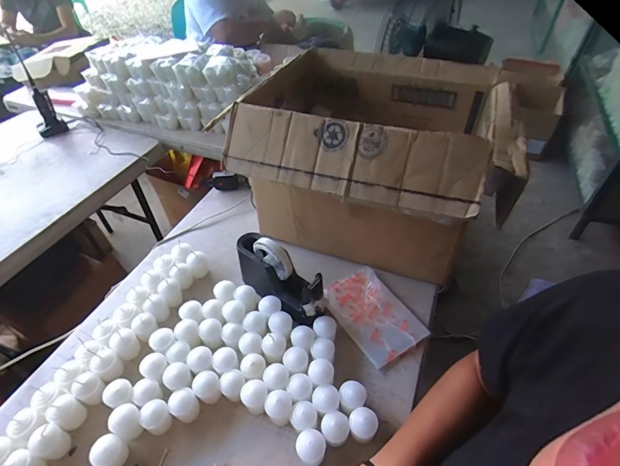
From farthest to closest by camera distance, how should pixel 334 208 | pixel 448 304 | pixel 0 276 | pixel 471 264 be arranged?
1. pixel 471 264
2. pixel 448 304
3. pixel 0 276
4. pixel 334 208

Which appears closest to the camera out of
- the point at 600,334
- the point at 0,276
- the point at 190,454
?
the point at 600,334

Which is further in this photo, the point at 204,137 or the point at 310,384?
the point at 204,137

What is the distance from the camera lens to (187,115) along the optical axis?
1.136 meters

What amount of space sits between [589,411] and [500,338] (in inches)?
53.81

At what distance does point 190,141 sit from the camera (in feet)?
3.682

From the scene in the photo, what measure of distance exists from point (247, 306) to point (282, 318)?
2.96 inches

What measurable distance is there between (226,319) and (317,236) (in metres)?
0.240

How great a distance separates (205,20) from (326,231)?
143.4 cm

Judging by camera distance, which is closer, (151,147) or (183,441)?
(183,441)

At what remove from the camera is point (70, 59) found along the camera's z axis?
1371 mm

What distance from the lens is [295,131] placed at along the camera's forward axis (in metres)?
0.556

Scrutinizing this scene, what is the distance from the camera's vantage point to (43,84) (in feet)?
4.525

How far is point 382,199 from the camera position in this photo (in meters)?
0.513

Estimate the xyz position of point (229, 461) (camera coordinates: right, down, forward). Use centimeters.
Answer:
(-11.3, 31.8, 49.4)

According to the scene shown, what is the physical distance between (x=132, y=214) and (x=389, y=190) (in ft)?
3.811

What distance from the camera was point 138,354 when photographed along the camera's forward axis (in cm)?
60.7

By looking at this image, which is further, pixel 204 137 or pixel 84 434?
pixel 204 137

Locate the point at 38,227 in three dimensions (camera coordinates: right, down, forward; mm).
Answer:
(-656, -13, 856)

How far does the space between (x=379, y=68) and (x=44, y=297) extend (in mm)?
1202

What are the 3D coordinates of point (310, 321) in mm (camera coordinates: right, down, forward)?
(0, 155, 624)

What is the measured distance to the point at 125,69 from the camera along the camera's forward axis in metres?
1.123

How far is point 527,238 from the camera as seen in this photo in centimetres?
185.1
